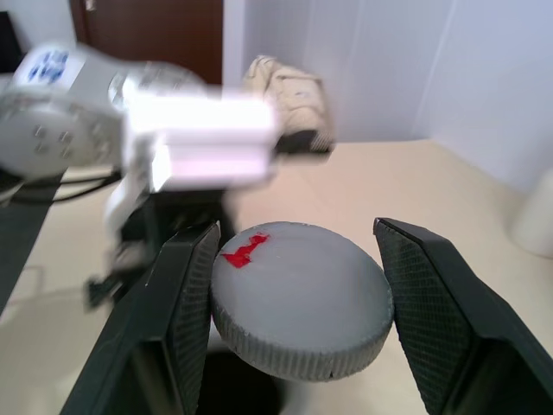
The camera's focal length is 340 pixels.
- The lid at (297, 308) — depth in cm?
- 8.3 cm.
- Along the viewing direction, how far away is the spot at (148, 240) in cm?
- 14.7 cm.
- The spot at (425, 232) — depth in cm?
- 8.4 cm.
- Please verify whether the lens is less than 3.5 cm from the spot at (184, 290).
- No.
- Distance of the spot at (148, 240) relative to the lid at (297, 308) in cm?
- 8.8 cm.
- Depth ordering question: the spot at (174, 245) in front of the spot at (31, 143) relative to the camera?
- Yes.
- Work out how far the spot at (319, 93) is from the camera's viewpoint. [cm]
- 93.9 cm.
